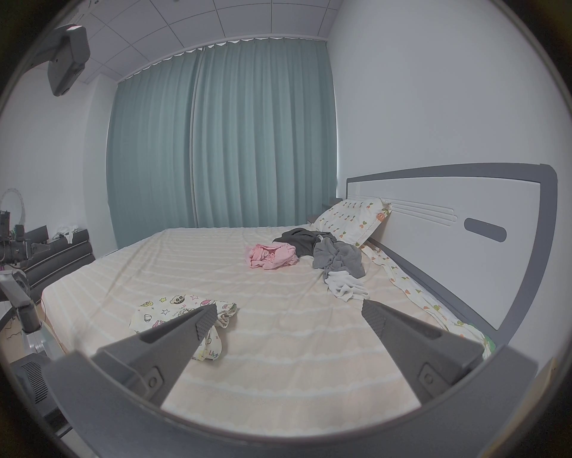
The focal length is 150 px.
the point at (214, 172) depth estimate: 1.61m
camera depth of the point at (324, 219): 1.24m
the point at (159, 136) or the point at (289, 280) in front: the point at (289, 280)
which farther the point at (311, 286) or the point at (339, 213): the point at (339, 213)
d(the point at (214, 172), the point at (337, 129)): 1.51m
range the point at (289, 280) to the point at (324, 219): 0.78m
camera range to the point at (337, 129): 1.56m
